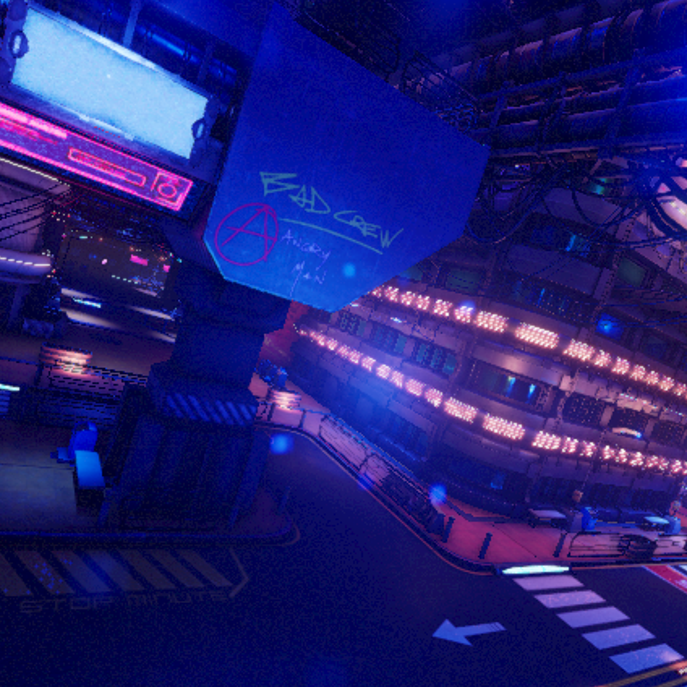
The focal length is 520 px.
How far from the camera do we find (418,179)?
48.6 feet

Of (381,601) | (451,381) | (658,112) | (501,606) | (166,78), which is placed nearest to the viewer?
(166,78)

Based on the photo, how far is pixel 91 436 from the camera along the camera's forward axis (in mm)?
17604

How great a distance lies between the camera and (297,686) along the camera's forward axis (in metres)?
10.7

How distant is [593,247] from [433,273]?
9409mm

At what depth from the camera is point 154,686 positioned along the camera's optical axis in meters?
9.85

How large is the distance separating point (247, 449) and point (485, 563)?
10.0 m

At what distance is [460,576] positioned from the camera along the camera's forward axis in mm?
17818

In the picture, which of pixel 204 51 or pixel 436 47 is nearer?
pixel 204 51

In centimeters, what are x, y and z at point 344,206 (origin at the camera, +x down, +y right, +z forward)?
(-359, 9, 1394)

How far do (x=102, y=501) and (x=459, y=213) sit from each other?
42.4ft

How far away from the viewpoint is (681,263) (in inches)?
1041

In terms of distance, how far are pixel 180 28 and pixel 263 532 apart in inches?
541

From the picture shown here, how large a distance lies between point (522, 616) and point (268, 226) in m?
14.5

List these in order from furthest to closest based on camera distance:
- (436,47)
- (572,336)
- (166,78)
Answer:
(572,336) > (436,47) > (166,78)

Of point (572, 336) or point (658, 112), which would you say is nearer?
point (658, 112)

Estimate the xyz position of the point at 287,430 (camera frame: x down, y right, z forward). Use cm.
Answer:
(494, -301, 2937)

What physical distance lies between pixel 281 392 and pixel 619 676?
23821mm

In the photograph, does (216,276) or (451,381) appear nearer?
(216,276)

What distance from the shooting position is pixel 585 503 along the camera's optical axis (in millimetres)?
29420

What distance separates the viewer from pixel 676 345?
1185 inches

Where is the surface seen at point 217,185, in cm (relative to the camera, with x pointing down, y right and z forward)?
(-360, -281, 1239)

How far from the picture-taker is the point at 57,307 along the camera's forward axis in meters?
40.3
